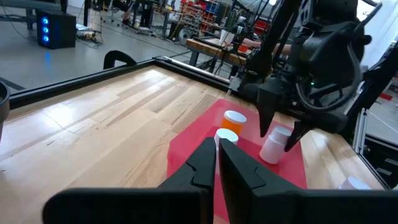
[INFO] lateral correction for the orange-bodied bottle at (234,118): right 5.4 cm
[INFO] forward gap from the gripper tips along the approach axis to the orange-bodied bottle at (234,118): 26.4 cm
